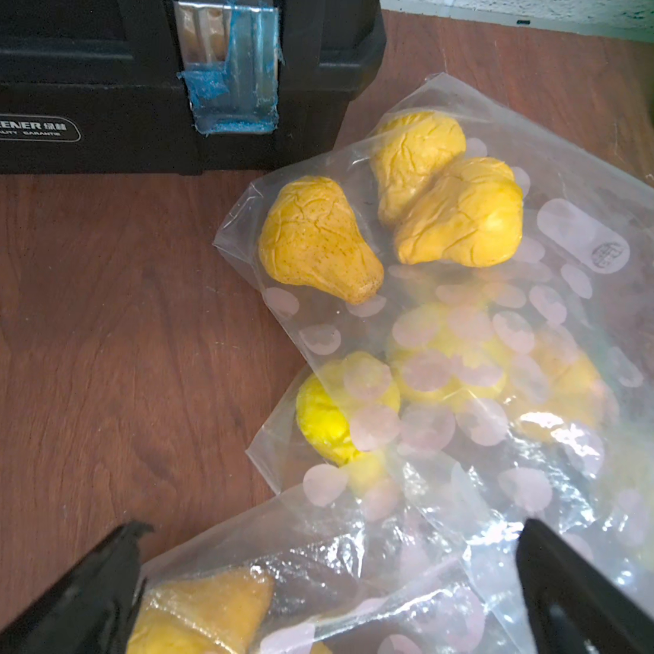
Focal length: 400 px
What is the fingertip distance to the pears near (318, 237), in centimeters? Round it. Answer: 17
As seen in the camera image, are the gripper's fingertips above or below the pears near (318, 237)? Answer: below
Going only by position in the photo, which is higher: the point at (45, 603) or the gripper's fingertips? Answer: the gripper's fingertips
